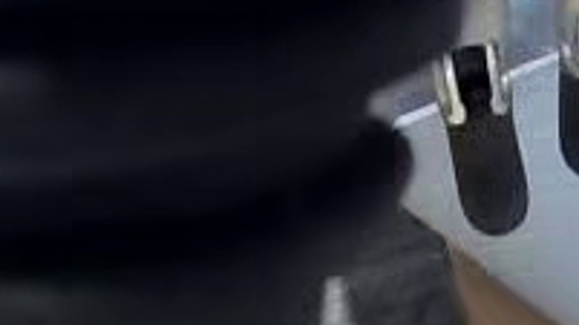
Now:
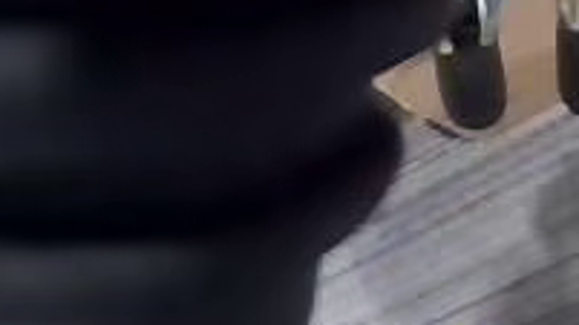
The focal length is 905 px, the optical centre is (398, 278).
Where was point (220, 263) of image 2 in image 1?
on the gripper
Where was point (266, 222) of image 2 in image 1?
on the gripper
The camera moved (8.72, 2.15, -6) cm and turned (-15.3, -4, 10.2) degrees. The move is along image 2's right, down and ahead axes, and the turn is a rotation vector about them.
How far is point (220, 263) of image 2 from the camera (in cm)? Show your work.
Same point in image 1: it moves with the camera, so can't triangulate
Depth ≈ 6.5 cm
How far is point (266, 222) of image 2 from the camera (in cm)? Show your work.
Same point in image 1: it moves with the camera, so can't triangulate
Depth ≈ 6.7 cm
